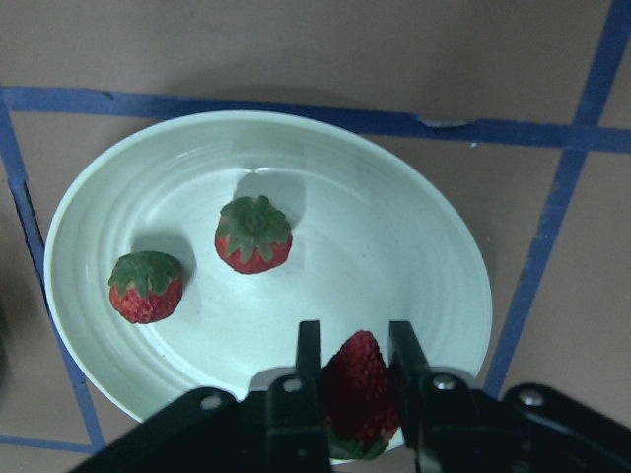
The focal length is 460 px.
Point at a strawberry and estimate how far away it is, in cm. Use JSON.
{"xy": [145, 283], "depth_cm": 19.5}
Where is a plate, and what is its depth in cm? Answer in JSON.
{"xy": [385, 251], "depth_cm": 20.4}
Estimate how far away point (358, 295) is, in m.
0.218
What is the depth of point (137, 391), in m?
0.245
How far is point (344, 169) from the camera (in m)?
0.178
